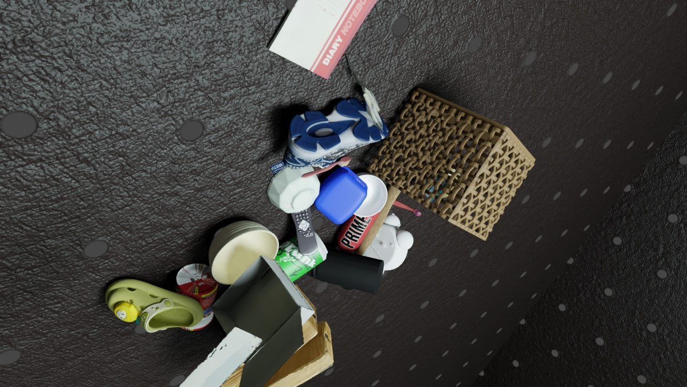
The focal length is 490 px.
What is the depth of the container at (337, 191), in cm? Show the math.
Edges: (357, 175), (323, 214)
Real size across the view: about 11.7 cm
Apparent size = sqrt((357 - 323)^2 + (214 - 175)^2) = 52 px
Distance from the camera = focal length * real size / apparent size = 490 * 11.7 / 52 = 110.2 cm
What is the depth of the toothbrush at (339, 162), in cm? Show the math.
Edges: (301, 175), (350, 159)
Real size across the view: about 11.0 cm
Apparent size = sqrt((350 - 301)^2 + (175 - 159)^2) = 52 px
Distance from the camera = focal length * real size / apparent size = 490 * 11.0 / 52 = 103.7 cm
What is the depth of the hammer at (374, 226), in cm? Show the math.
Edges: (396, 188), (354, 253)
Real size across the view: about 20.4 cm
Apparent size = sqrt((396 - 354)^2 + (253 - 188)^2) = 77 px
Distance from the camera = focal length * real size / apparent size = 490 * 20.4 / 77 = 129.8 cm
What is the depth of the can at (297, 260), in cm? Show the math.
Edges: (280, 267), (321, 239)
Real size across the view: about 11.6 cm
Apparent size = sqrt((321 - 280)^2 + (267 - 239)^2) = 50 px
Distance from the camera = focal length * real size / apparent size = 490 * 11.6 / 50 = 113.7 cm
